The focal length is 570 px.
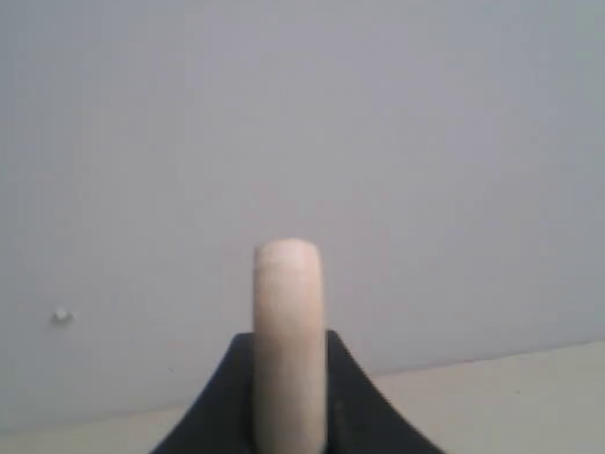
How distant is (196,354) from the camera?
547 mm

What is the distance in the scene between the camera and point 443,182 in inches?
17.68

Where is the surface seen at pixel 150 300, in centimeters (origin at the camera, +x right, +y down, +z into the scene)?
(-14.2, 6.9, 53.1)

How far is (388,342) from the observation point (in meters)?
0.510

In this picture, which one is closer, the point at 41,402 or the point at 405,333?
the point at 405,333

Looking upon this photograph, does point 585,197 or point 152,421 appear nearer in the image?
point 585,197

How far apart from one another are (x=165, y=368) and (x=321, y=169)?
0.841 feet

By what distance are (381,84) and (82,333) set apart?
1.210 ft

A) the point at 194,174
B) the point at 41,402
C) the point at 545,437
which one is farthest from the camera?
the point at 41,402

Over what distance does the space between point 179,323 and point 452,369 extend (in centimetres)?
24.7

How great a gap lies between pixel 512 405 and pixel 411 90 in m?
0.246

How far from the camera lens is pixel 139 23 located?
43.6 centimetres

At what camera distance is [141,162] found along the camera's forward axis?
481mm

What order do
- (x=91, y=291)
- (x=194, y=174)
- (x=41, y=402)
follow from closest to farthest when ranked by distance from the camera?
1. (x=194, y=174)
2. (x=91, y=291)
3. (x=41, y=402)

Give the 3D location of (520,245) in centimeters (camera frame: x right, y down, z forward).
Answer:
(17.0, 1.4, 46.0)

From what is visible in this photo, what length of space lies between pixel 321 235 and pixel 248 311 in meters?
0.103

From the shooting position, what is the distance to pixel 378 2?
1.327 ft

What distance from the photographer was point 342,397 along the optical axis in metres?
0.095

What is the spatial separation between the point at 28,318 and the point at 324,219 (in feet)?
1.033

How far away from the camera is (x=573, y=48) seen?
0.400 meters

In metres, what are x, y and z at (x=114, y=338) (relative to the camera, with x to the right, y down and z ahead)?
(-0.182, 0.108, 0.553)

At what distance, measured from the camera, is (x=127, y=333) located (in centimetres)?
54.9

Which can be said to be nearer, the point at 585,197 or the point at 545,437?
the point at 545,437
